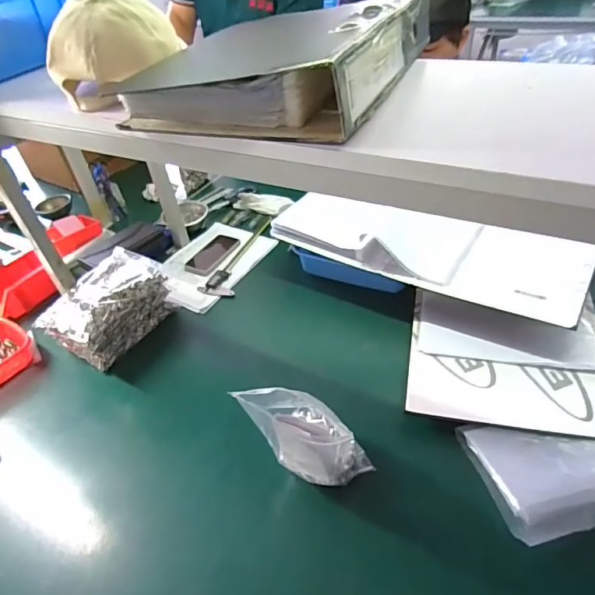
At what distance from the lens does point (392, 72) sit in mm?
519

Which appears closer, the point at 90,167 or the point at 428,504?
the point at 428,504

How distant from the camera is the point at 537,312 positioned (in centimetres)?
79.5

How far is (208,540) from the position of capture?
0.63 meters

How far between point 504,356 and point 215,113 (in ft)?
2.08

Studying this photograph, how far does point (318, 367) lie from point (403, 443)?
0.21m

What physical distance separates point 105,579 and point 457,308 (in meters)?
0.77

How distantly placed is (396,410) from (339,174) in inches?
17.26

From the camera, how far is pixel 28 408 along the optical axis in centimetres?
86.1

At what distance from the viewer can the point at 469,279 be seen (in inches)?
34.84

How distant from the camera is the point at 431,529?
25.97 inches

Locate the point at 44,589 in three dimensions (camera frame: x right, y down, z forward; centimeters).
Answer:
(-34.6, 39.8, 58.8)

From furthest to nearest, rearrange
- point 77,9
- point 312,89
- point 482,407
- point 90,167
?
point 90,167 → point 482,407 → point 77,9 → point 312,89

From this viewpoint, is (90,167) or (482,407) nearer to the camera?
(482,407)

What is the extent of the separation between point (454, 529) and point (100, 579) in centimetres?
50.8

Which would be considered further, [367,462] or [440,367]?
[440,367]

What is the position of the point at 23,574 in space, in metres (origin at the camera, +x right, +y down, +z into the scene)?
(-0.386, 0.390, 0.608)

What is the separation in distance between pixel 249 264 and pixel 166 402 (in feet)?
1.36

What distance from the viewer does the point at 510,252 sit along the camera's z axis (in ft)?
3.10

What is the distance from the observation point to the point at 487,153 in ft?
2.27

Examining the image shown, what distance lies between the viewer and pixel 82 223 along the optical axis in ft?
4.23

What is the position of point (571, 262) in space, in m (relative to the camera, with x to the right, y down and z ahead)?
(0.538, -0.067, 0.890)

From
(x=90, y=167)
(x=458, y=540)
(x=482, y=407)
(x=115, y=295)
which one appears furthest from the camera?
(x=90, y=167)
